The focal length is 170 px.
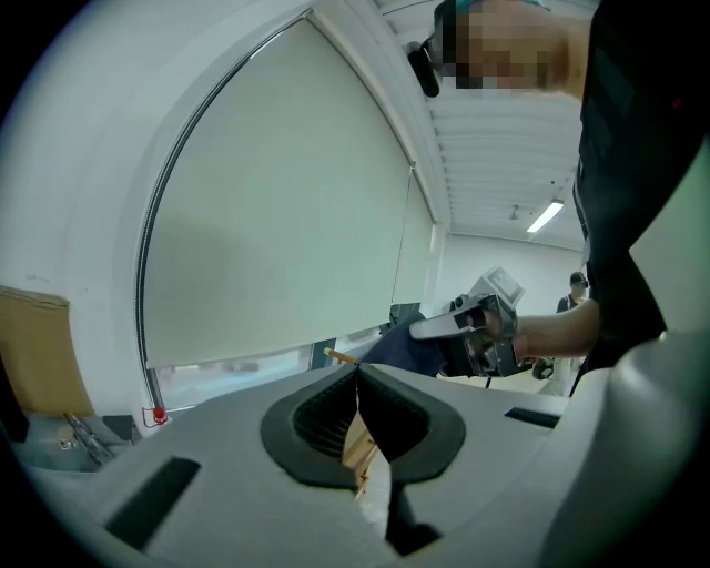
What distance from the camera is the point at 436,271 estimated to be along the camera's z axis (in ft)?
11.26

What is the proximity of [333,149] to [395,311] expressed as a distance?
1803 mm

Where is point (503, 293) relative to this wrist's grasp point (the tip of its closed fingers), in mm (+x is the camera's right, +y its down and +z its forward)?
(229, -36, 104)

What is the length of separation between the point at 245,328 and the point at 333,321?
1.691ft

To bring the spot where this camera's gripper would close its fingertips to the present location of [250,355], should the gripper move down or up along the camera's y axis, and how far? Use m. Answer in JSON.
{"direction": "down", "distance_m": 0.237}

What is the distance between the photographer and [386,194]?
1.42 m

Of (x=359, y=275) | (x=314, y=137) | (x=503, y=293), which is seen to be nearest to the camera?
(x=503, y=293)

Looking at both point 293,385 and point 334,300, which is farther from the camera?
point 334,300

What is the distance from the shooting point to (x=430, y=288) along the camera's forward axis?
3.40m

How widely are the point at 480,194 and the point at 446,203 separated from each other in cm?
77.1

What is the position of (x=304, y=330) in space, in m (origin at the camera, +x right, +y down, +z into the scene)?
(-0.249, 0.237, 0.799)

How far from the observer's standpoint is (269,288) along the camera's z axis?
0.62 meters

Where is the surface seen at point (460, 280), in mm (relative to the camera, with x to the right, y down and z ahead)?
(2571, -64, 3638)

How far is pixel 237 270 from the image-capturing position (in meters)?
0.51

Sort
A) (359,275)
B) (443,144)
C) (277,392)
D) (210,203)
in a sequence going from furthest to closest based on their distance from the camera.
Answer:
(443,144) → (359,275) → (210,203) → (277,392)

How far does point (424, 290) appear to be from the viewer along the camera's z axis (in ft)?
10.63

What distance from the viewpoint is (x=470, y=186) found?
2.47 m

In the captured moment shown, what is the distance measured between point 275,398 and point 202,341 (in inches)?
24.00

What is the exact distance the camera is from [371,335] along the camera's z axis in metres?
1.93

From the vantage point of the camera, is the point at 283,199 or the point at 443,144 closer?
the point at 283,199

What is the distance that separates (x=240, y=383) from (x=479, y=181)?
3961 mm

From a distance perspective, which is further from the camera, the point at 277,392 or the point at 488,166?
the point at 488,166

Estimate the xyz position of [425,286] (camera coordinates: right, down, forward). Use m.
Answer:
(1.490, 0.084, 3.347)

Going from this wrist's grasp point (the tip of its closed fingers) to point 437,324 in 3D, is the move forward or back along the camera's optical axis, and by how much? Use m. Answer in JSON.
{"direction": "forward", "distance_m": 0.094}

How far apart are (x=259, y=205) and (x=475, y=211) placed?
14.120 feet

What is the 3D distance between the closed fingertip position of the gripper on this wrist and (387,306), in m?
1.61

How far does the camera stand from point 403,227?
1.86 m
